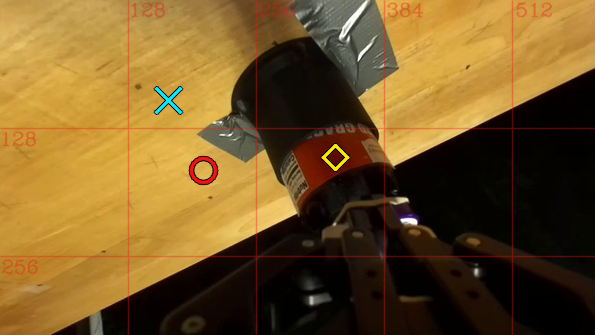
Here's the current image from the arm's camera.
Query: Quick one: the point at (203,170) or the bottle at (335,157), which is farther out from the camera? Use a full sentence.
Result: Checking the bottle at (335,157) against the point at (203,170), the farther from the camera turns out to be the point at (203,170).
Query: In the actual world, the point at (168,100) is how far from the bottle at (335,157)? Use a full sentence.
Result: A string stretched from the point at (168,100) to the bottle at (335,157) would measure 4.8 inches.
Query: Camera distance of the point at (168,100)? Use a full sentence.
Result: The point at (168,100) is at a depth of 9.6 inches.
